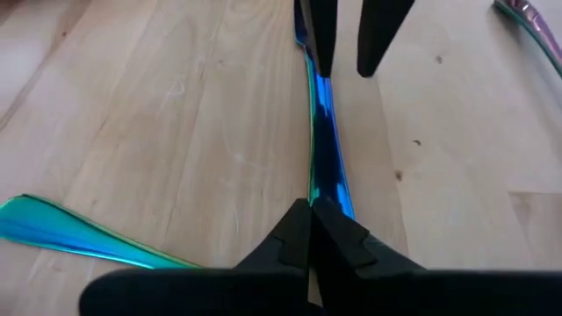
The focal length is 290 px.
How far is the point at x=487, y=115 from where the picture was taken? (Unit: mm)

about 120 millimetres

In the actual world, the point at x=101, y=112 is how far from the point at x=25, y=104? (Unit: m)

about 0.037 metres

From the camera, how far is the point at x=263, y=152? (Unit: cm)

about 11.4 centimetres

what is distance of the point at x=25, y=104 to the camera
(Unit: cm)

about 12.7 centimetres

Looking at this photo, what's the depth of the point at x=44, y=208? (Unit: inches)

about 4.1 inches

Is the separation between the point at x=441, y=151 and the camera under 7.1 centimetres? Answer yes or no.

no

